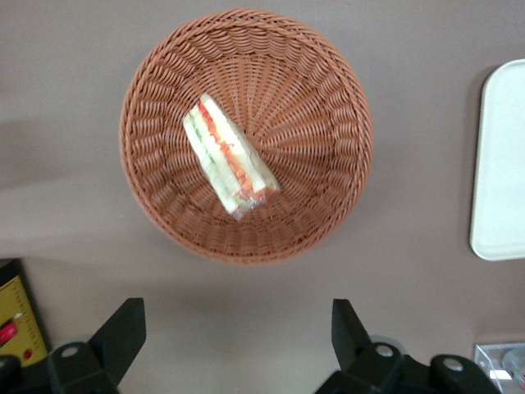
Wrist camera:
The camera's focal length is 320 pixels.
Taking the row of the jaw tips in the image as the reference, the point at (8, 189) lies above it.
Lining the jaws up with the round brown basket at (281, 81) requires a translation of 1.3 inches right and 6.2 inches up.
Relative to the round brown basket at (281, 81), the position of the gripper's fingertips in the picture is lower.
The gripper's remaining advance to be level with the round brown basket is 9.6 inches.
